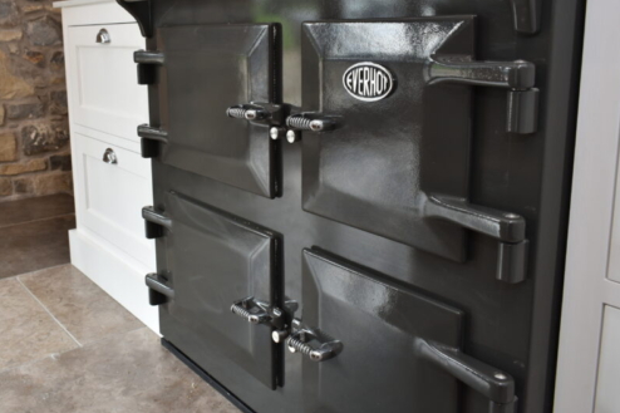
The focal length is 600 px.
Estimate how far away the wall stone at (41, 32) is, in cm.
301.5
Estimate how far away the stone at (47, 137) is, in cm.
308.8
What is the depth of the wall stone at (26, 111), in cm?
301.8
